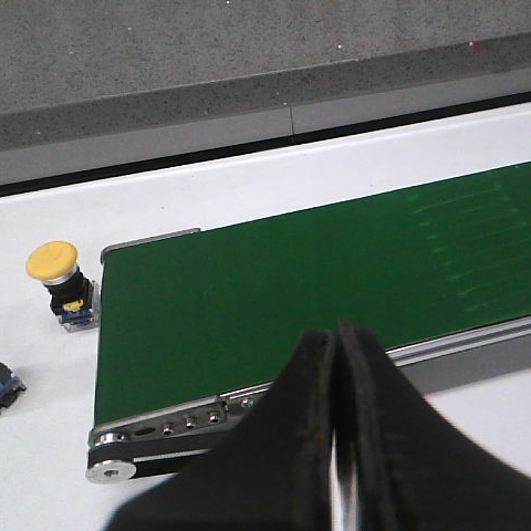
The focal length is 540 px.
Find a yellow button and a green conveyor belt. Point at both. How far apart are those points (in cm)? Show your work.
Yellow button: at (52, 260), depth ≈ 42.6 cm
Green conveyor belt: at (207, 310), depth ≈ 38.9 cm
Offset across the image ≈ 13.2 cm
Depth offset = 42.6 − 38.9 = 3.7 cm
Total distance = √(offset across the image² + depth offset²) = √(13.2² + 3.7²) = 13.7 cm
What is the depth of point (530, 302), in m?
0.376
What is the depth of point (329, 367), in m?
0.094
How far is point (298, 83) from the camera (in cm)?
57.1
